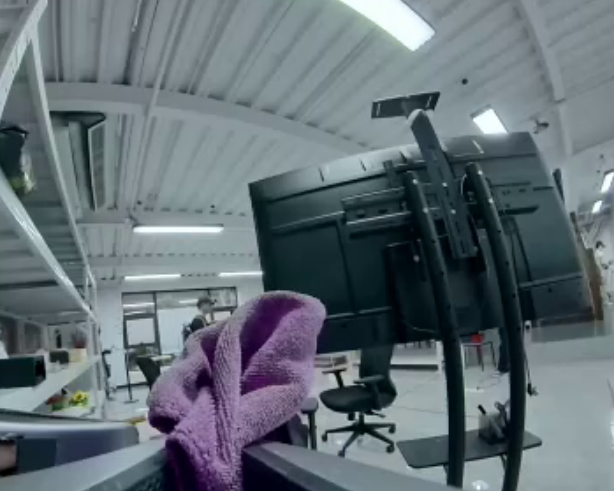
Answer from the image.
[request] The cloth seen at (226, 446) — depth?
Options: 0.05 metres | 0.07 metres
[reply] 0.07 metres
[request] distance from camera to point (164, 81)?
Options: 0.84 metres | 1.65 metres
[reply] 1.65 metres
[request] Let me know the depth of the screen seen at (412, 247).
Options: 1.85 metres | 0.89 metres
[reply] 0.89 metres
